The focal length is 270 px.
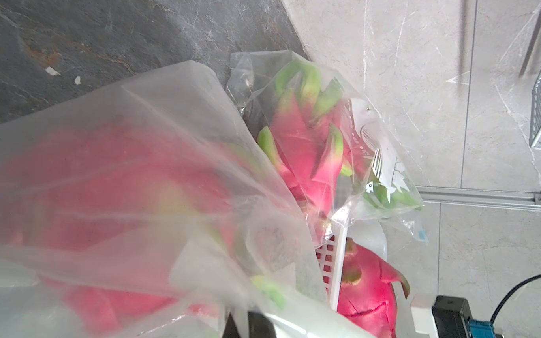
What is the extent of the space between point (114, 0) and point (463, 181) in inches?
34.38

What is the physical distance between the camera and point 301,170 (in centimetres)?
24.3

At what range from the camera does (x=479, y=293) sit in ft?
2.379

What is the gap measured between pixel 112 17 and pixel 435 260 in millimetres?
914

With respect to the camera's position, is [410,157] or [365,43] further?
[410,157]

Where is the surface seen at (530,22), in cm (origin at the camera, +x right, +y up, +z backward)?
(33.9, 18.0, -37.5)

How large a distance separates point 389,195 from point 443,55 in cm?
27.7

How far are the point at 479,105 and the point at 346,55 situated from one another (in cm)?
26.2

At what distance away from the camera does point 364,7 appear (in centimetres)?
40.3

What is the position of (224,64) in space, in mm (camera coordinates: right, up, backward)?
(-51, 105, -280)

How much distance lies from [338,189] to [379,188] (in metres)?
0.059

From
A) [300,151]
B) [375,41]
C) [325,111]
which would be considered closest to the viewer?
[300,151]

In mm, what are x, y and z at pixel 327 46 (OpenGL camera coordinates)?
(99, 202, -474)

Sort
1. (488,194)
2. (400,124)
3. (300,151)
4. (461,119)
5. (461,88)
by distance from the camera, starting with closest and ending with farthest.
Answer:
(300,151) → (461,88) → (461,119) → (400,124) → (488,194)

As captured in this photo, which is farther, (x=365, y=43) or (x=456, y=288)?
(x=456, y=288)

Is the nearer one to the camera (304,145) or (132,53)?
(132,53)

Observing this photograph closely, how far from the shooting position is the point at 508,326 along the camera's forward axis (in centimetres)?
67.8

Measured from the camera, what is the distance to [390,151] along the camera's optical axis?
30.8cm

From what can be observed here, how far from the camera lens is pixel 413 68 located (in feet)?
1.567

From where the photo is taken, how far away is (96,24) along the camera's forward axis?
0.172 metres

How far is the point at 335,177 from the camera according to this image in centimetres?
26.1

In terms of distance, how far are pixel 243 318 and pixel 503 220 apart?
92.6cm

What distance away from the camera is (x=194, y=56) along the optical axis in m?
0.246
